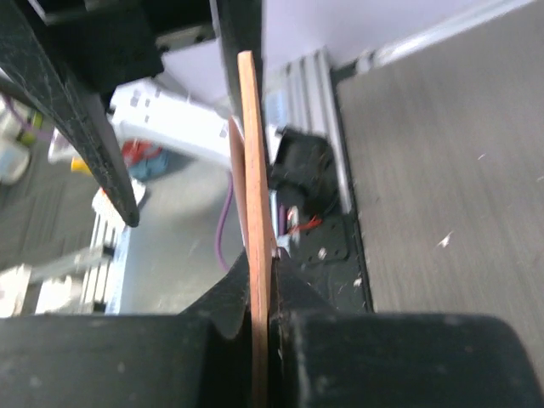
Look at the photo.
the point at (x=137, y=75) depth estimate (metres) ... 0.178
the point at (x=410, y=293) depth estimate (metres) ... 0.447
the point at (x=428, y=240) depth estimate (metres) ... 0.462
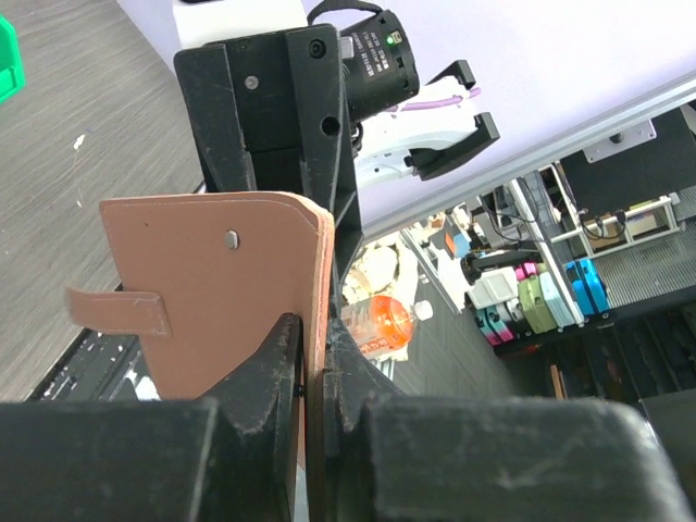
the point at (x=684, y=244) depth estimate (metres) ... 4.624
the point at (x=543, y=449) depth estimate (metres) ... 0.033
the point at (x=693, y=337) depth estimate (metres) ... 4.463
